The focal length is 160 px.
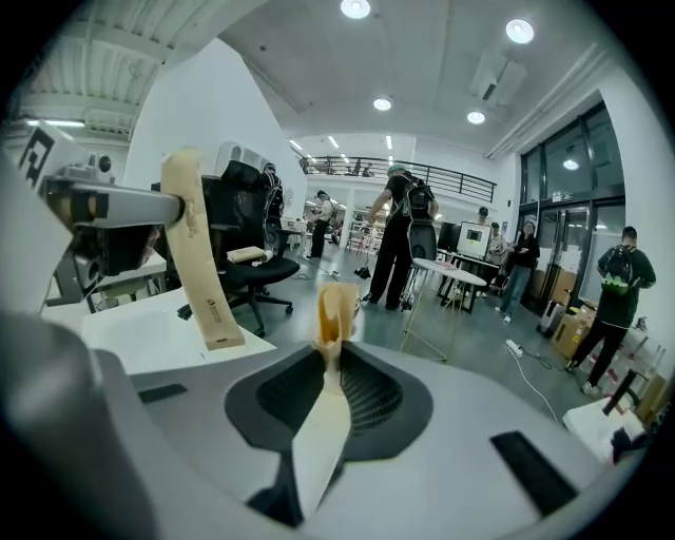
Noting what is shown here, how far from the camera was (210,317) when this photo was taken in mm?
137

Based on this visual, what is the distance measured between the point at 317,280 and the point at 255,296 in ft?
3.71

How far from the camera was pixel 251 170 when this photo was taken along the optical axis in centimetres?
108.2

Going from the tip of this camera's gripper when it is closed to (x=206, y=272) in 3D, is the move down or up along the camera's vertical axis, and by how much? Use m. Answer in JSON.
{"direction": "up", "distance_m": 0.046}

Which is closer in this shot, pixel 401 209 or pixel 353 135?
pixel 401 209

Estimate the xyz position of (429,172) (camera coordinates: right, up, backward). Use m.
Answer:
(3.279, 3.289, -4.657)

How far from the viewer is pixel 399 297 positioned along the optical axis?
167.9cm

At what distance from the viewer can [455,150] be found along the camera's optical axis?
13.445ft

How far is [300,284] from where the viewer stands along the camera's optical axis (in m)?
1.99

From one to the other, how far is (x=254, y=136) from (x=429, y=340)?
4.01m

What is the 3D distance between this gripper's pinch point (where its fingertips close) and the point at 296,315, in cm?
131.2

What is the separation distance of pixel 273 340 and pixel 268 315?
0.954 feet

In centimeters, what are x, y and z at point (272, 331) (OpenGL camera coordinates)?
(-47.1, -48.6, -106.0)

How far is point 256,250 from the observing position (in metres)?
1.07

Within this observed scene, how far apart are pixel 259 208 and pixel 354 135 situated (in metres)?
6.73

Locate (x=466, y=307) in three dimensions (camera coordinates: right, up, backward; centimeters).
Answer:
(196.6, -64.1, -196.5)

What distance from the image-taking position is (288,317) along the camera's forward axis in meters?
1.26

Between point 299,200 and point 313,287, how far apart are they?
10.428 feet

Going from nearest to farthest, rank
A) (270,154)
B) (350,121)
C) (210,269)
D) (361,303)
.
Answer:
1. (210,269)
2. (361,303)
3. (270,154)
4. (350,121)

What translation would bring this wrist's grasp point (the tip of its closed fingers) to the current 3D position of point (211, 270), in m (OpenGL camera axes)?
(-0.114, 0.048, -0.023)

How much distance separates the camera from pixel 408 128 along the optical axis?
4.40 metres

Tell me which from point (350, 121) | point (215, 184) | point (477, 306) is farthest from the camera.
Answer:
point (350, 121)

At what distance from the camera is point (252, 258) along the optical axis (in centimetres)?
102.7

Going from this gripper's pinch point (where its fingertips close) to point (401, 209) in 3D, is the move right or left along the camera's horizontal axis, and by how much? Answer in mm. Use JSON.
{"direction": "right", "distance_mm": 632}

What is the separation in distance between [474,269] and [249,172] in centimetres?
296.6

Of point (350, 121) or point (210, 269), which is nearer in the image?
point (210, 269)

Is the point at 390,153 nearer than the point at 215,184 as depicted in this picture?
No
